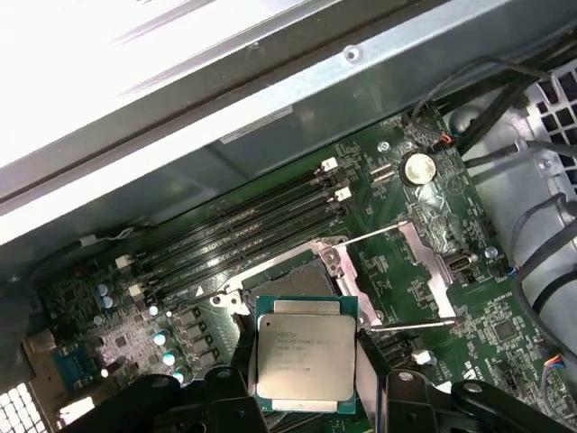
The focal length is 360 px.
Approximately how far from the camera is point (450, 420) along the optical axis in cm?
9.8

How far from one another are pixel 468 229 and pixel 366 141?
3.60 inches

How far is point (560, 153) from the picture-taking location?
9.20 inches

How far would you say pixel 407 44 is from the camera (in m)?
0.093

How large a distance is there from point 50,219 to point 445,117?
10.00 inches

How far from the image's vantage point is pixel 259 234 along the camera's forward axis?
24.4 cm

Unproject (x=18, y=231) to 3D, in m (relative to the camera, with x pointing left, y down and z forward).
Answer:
(0.074, 0.002, 0.098)

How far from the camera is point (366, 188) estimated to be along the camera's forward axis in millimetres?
243

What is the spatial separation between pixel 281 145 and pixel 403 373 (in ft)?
0.421

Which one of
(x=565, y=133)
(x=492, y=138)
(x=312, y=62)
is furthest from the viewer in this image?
(x=492, y=138)

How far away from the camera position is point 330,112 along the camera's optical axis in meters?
0.169

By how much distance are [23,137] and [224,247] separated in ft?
0.586

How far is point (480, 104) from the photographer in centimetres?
25.4

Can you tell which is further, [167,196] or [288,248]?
[288,248]

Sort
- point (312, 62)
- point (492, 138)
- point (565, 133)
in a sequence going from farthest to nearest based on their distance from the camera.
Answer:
point (492, 138) > point (565, 133) > point (312, 62)

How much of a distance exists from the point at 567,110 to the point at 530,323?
14.0 centimetres

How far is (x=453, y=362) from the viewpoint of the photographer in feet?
0.793

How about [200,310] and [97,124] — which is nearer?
[97,124]

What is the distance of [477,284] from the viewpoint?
0.790 ft

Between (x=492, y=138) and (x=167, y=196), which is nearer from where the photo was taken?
(x=167, y=196)

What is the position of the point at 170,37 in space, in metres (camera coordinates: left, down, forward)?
(0.086, -0.138, 0.264)

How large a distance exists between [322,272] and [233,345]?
80mm

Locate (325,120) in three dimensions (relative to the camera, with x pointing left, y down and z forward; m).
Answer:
(-0.020, -0.052, 0.181)
